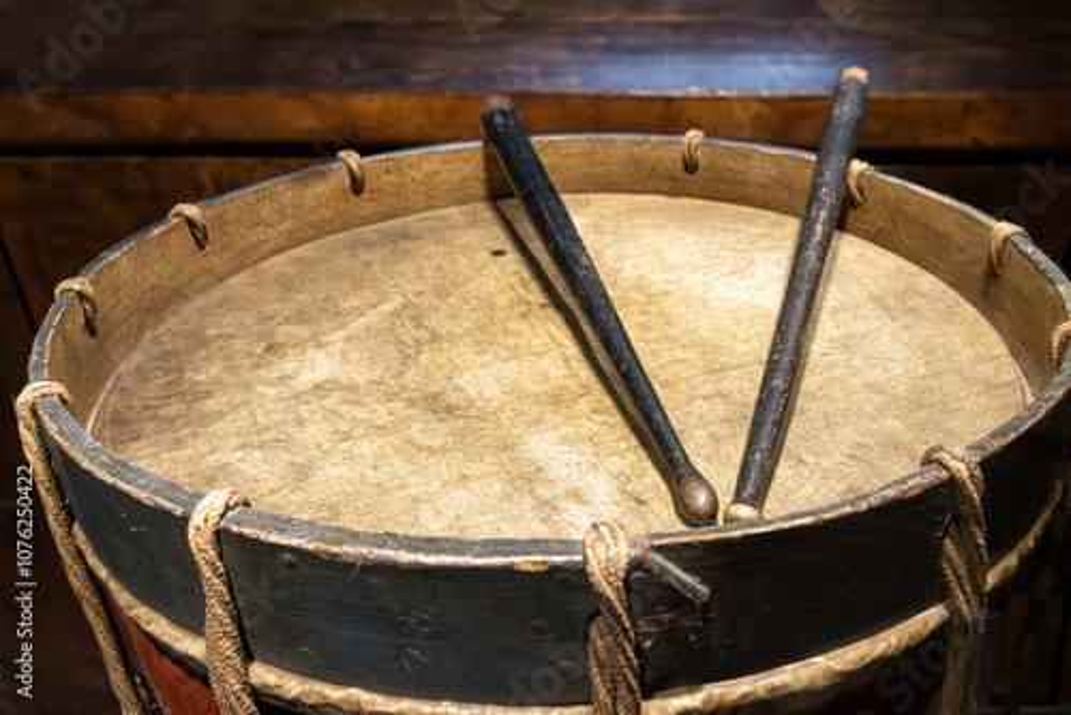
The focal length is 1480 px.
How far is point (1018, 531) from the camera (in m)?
0.666
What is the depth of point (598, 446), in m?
0.702
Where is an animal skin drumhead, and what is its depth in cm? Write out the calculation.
Location: (517, 386)
Edge pixels: (106, 392), (1005, 354)
Apparent span = sqrt((1005 - 106)^2 + (392 - 354)^2) = 900 px
Physical span ≈ 45.8 cm
Distance from the camera = focal length * physical span / apparent span = 1480 * 45.8 / 900 = 75.3 cm
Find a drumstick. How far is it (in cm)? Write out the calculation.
Location: (800, 296)
Edge pixels: (744, 519), (855, 69)
Apparent span = sqrt((855 - 744)^2 + (519 - 69)^2) = 463 px
Physical span ≈ 23.6 cm
Distance from the camera = focal length * physical span / apparent span = 1480 * 23.6 / 463 = 75.4 cm
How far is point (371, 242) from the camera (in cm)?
89.4
